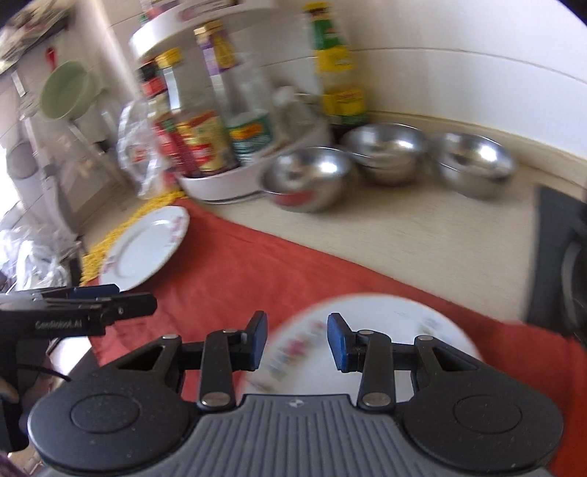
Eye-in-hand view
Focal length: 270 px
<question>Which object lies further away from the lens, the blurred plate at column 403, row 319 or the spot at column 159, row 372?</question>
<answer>the blurred plate at column 403, row 319</answer>
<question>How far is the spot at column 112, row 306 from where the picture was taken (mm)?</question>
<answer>145 mm</answer>
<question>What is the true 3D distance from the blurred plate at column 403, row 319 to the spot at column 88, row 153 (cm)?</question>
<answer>73.2 cm</answer>
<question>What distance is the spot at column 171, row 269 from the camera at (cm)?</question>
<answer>33.9 cm</answer>
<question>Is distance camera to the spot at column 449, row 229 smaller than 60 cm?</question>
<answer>yes</answer>
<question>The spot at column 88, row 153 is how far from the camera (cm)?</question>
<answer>49.9 cm</answer>
